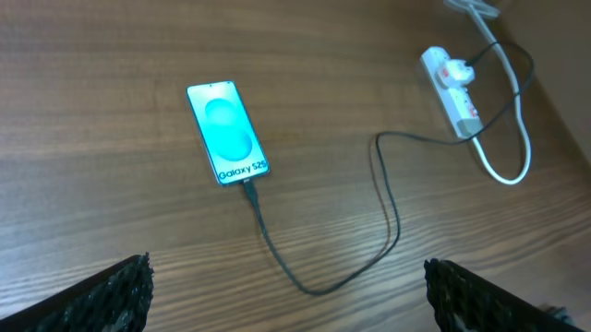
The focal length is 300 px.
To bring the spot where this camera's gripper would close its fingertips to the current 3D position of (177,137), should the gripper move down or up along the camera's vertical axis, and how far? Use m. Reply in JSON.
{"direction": "up", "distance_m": 0.070}

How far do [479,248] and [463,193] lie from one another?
3.75 inches

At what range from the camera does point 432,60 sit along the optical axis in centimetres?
61.8

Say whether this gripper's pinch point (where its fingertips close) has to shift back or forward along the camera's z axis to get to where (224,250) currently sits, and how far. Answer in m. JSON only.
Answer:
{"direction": "forward", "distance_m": 0.247}

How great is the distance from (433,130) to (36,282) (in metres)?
0.597

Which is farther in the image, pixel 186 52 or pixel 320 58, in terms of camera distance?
pixel 320 58

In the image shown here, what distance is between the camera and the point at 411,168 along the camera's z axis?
50.0cm

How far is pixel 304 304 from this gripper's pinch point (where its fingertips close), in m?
0.287

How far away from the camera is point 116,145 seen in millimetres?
341

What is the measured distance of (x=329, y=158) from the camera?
445 mm

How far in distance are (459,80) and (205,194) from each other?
51.2cm

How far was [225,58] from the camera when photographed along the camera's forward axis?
1.460ft

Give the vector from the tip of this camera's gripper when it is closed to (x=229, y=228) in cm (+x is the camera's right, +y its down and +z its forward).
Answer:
(-7.7, 3.8, 25.8)

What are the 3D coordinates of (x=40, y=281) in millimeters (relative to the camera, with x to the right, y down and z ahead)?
(-235, 105, 272)

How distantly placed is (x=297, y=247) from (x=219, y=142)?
16.6cm

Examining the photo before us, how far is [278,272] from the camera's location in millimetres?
356

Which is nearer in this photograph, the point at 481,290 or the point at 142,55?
the point at 481,290

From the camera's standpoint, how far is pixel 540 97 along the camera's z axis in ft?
2.526

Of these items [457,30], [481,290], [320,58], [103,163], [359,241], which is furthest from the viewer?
[457,30]

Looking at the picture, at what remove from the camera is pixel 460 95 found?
0.590 metres

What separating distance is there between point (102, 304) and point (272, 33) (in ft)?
1.640

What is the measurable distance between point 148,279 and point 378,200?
1.292 ft

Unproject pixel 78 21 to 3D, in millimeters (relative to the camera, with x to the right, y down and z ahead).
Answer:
(-279, -187, 380)

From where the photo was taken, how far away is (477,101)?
0.650 metres

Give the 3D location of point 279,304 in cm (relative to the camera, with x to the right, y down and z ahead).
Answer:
(-1.9, 15.8, 34.2)

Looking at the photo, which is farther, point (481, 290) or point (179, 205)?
point (179, 205)

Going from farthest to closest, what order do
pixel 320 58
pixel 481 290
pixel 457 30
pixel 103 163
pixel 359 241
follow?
pixel 457 30 → pixel 320 58 → pixel 359 241 → pixel 103 163 → pixel 481 290
